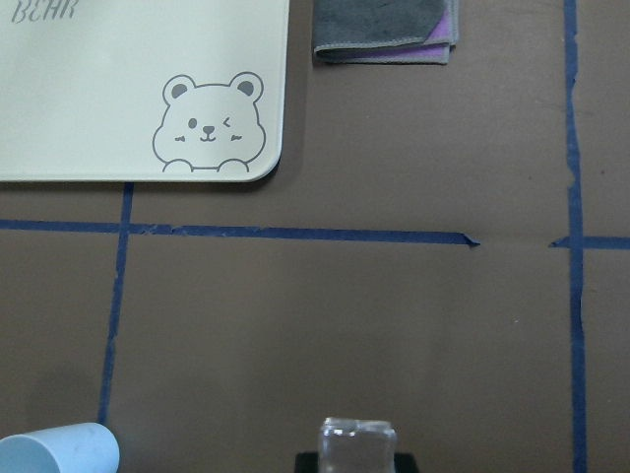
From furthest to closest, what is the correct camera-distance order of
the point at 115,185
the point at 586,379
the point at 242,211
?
the point at 115,185 → the point at 242,211 → the point at 586,379

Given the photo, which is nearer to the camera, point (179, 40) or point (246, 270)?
point (246, 270)

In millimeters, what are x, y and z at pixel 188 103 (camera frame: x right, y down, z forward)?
(-123, -127, 440)

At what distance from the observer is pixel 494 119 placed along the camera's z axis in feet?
1.270

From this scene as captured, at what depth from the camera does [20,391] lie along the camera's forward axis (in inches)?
16.81

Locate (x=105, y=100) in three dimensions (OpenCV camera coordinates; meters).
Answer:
(-0.212, -0.136, 0.458)

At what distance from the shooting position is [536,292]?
0.361 m

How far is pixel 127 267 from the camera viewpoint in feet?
1.400

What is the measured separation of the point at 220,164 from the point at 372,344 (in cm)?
21.3

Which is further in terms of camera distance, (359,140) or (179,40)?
(179,40)

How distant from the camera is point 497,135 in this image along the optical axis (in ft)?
1.262

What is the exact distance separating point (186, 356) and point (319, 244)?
0.154 m

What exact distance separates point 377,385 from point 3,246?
0.389 m

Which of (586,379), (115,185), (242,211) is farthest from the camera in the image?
(115,185)

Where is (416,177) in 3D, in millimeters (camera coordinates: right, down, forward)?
(87, -49, 392)

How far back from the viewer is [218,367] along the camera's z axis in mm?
398

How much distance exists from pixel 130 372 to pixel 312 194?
23.0 cm

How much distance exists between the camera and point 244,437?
0.385m

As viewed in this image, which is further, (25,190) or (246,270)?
(25,190)

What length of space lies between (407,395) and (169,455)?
21.1 cm

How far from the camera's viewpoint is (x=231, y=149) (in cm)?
42.4

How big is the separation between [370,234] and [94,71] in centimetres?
33.0

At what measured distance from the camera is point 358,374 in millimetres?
376
